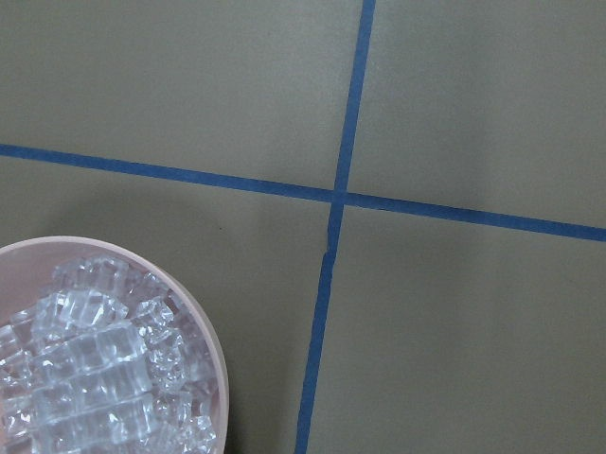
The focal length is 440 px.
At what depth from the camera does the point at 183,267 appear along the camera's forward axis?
1.150 feet

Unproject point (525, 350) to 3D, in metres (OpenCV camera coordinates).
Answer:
(0.166, 0.094, 0.328)

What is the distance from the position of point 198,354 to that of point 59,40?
29.4 cm

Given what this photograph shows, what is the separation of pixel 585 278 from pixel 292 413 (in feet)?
0.803

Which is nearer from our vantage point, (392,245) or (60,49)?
(392,245)

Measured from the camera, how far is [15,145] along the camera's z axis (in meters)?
0.368

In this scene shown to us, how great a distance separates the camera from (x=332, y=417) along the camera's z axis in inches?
13.14

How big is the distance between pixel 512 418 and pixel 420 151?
21.3 centimetres

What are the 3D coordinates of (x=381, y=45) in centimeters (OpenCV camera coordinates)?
(6.2, -14.5, 35.3)

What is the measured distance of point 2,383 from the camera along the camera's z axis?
0.307 meters

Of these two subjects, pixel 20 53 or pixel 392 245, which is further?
pixel 20 53

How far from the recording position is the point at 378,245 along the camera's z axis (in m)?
0.341

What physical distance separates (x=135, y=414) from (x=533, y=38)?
1.322 feet

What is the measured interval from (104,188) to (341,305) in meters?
0.214

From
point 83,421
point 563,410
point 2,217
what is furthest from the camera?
point 2,217

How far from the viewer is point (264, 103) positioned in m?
0.356

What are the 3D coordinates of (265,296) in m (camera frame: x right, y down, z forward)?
(-0.030, 0.056, 0.344)

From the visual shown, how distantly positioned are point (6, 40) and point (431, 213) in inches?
15.31

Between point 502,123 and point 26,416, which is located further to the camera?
point 502,123

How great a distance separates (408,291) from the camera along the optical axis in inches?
13.27

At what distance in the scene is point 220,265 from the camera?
13.71 inches

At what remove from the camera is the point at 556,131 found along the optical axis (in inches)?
13.32

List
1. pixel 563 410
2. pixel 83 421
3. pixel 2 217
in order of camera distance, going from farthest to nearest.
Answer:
pixel 2 217 → pixel 563 410 → pixel 83 421
